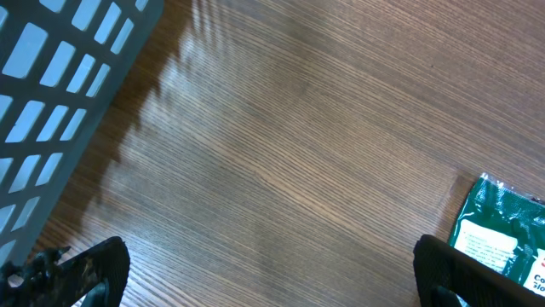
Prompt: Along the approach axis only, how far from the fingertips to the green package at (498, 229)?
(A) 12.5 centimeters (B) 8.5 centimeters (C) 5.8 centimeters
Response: (A) 12.5 centimeters

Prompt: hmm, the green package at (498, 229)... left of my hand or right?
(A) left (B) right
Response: (B) right

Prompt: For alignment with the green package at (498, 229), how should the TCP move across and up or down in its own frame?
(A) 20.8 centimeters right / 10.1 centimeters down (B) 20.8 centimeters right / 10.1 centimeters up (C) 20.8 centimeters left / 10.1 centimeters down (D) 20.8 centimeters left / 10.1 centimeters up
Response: (A) 20.8 centimeters right / 10.1 centimeters down

